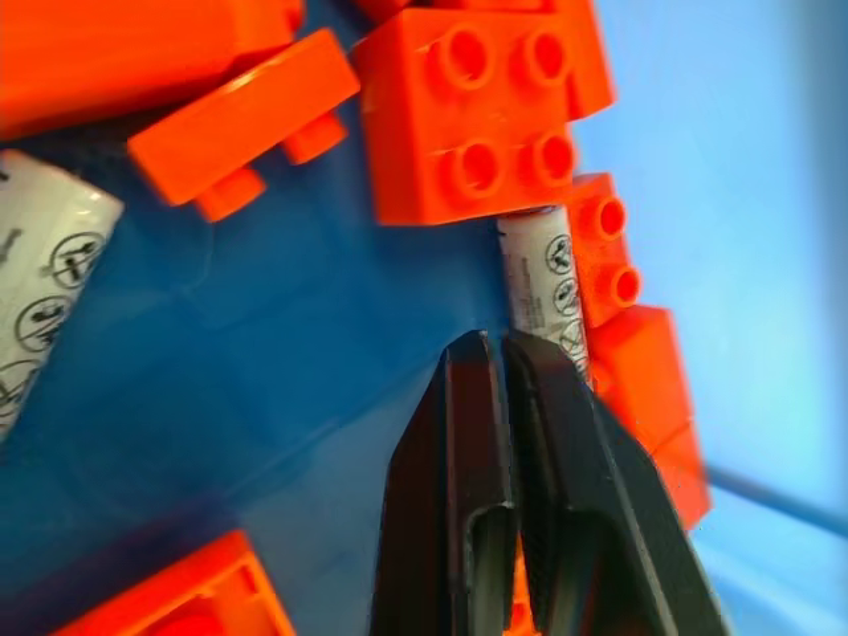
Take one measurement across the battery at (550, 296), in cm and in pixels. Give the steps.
Physical size ≈ 1.4 cm
Edges: (510, 303), (577, 292)
Size in pixels = √((577 - 510)² + (303 - 292)²) = 68 px
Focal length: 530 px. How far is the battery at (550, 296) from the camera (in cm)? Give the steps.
Depth = focal length × physical size / size in pixels = 530 × 1.4 / 68 = 10.9 cm
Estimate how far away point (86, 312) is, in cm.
7.6
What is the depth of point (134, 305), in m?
0.079
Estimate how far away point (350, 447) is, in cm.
10.2
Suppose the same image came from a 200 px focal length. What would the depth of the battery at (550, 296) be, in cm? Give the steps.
Depth = focal length × physical size / size in pixels = 200 × 1.4 / 68 = 4.1 cm
